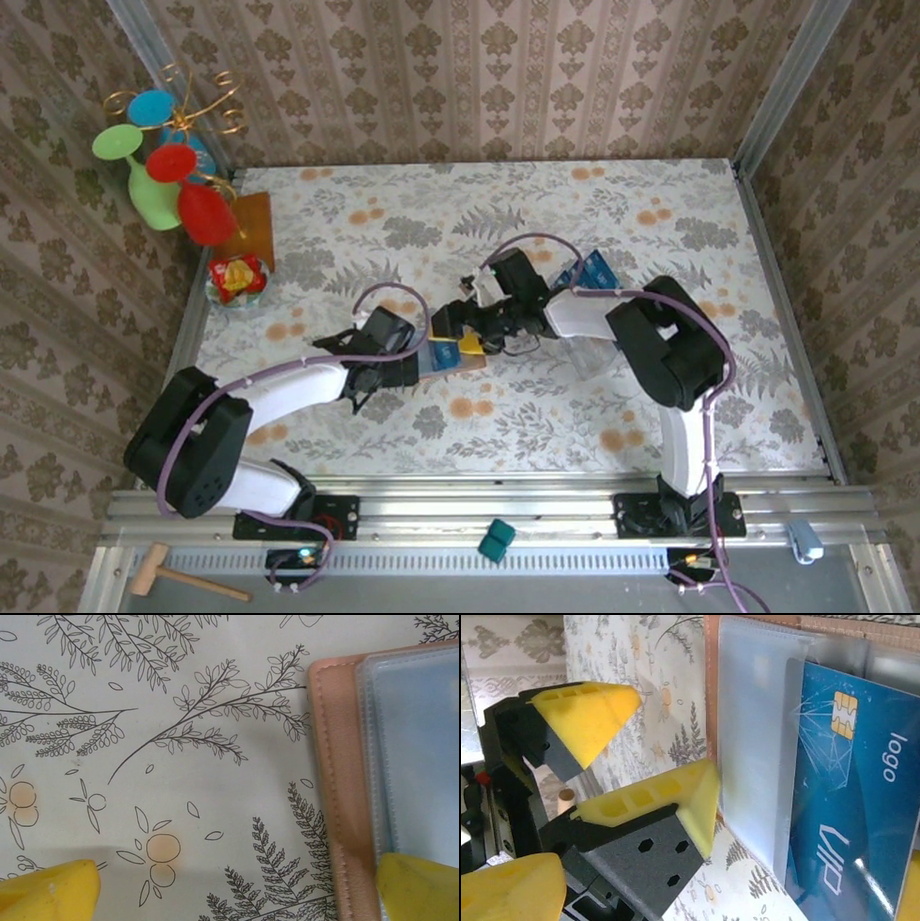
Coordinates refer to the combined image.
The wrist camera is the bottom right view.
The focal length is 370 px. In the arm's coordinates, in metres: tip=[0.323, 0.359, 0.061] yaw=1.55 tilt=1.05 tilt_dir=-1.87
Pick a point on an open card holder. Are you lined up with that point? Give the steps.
Open card holder: at (745, 720)
Going straight down, the gripper lands at: (820, 834)
Error right in the image ≈ -0.040 m
Error up in the image ≈ 0.029 m
Image right, in the arm's axes = (cos(yaw), sin(yaw)) = (cos(1.55), sin(1.55)) = (0.021, 1.000)
Image up, in the arm's axes = (-sin(yaw), cos(yaw)) = (-1.000, 0.021)
Move = error right × image right + error up × image up = -0.040 × (0.021, 1.000) + 0.029 × (-1.000, 0.021) = (-0.030, -0.039) m
Target = tip + move = (0.323, 0.359) + (-0.030, -0.039) = (0.293, 0.320) m
Length of the move = √((-0.030)² + (-0.039)²) = 0.049 m
Lined up (within 0.02 m)? 0.049 ≥ 0.02, so no
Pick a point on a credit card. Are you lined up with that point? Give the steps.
Credit card: at (858, 815)
Going straight down, the gripper lands at: (820, 834)
Error right in the image ≈ 0.015 m
Error up in the image ≈ 0.011 m
Image right, in the arm's axes = (cos(yaw), sin(yaw)) = (cos(1.55), sin(1.55)) = (0.021, 1.000)
Image up, in the arm's axes = (-sin(yaw), cos(yaw)) = (-1.000, 0.021)
Move = error right × image right + error up × image up = 0.015 × (0.021, 1.000) + 0.011 × (-1.000, 0.021) = (-0.011, 0.015) m
Target = tip + move = (0.323, 0.359) + (-0.011, 0.015) = (0.312, 0.374) m
Length of the move = √((-0.011)² + 0.015²) = 0.019 m
Lined up (within 0.02 m)? 0.019 < 0.02, so yes
